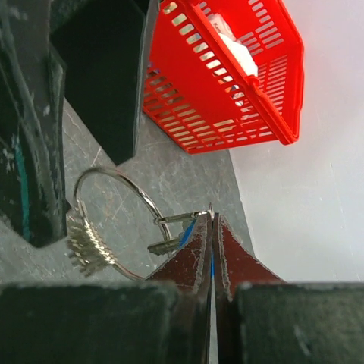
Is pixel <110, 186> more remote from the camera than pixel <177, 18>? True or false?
True.
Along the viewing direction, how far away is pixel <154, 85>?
55.3 cm.
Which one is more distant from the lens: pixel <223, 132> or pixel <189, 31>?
Pixel <223, 132>.
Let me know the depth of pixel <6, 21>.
7.1 cm.
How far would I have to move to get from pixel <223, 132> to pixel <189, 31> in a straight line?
20.2 cm.
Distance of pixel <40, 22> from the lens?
7.9 cm.
